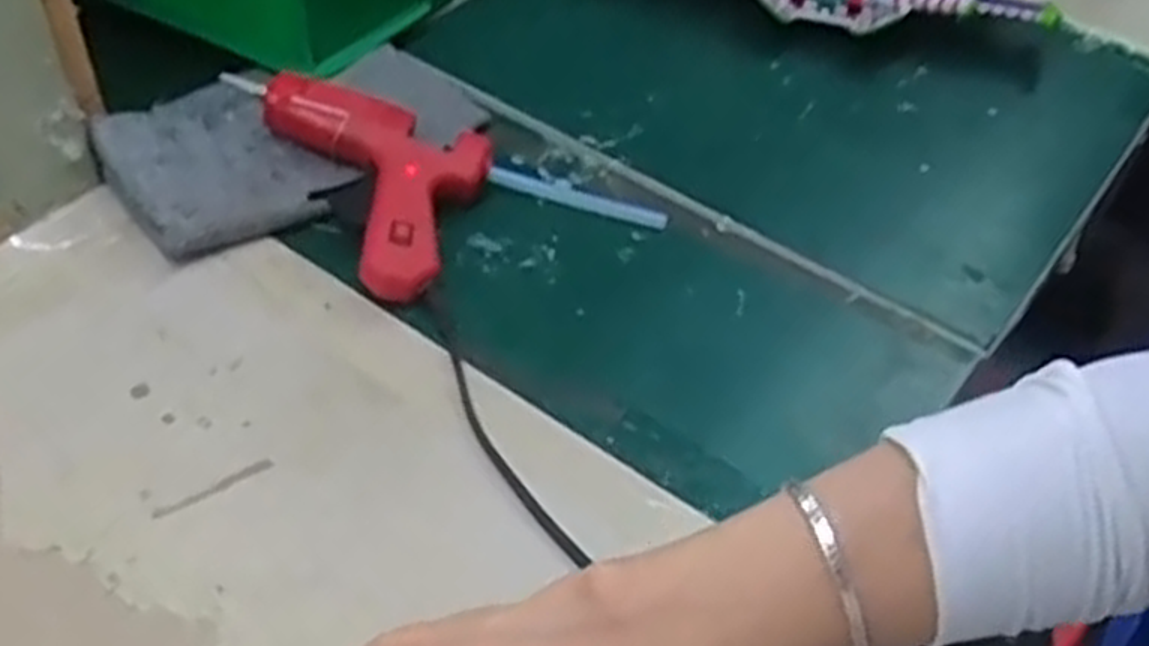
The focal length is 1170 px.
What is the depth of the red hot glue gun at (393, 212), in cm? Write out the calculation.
Edge pixels: (222, 76), (490, 169)
Real size: about 14.1 cm
Size in the image = sqrt((490 - 222)^2 + (169 - 76)^2) = 284 px
Distance = focal length * real size / size in the image = 1170 * 14.1 / 284 = 58.1 cm
